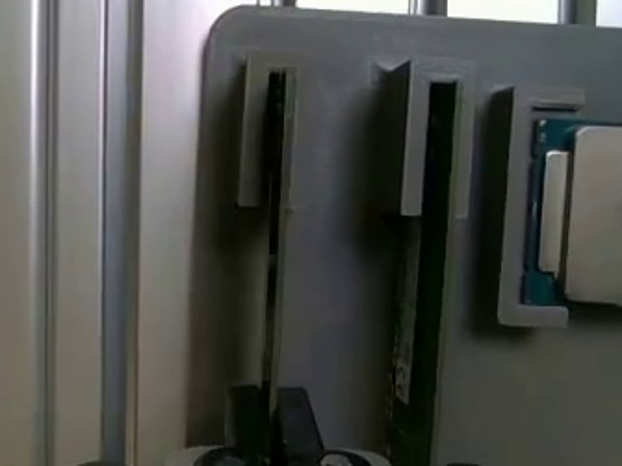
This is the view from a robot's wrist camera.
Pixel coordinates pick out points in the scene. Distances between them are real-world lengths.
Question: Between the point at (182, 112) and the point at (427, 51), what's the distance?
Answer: 64 mm

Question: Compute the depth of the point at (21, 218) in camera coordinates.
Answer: 182 mm

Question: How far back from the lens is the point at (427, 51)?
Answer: 187 mm

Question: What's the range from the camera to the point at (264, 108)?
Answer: 163 mm

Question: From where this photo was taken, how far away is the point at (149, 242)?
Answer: 186 mm

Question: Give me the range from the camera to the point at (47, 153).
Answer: 183 mm

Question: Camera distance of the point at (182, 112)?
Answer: 185 mm

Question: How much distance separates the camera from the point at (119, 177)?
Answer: 186 mm

